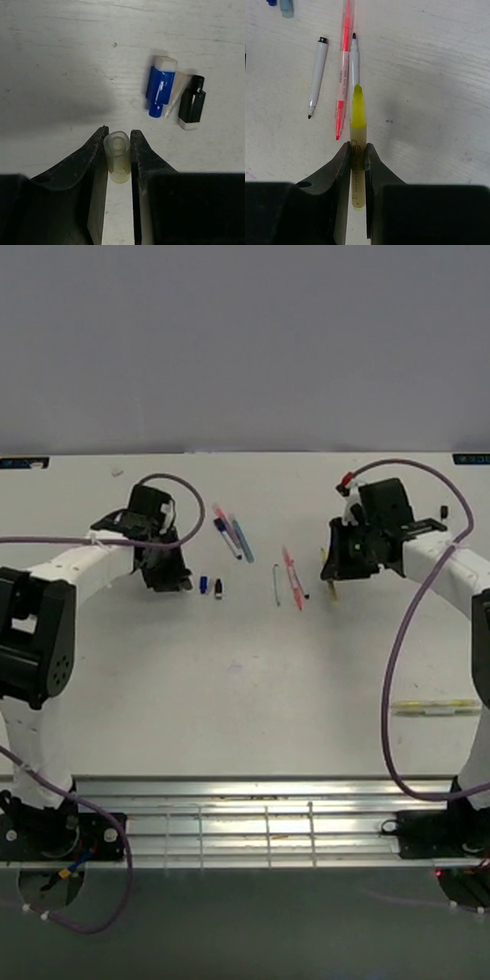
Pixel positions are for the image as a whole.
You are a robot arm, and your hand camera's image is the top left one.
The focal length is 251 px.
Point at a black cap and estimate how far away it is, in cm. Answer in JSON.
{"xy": [192, 100], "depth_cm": 17.4}
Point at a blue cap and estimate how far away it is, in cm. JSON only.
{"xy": [159, 86], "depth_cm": 16.0}
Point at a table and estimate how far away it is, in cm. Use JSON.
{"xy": [26, 28], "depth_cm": 13.2}
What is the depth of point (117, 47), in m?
0.15
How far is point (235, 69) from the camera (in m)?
0.19
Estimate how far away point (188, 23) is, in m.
0.16
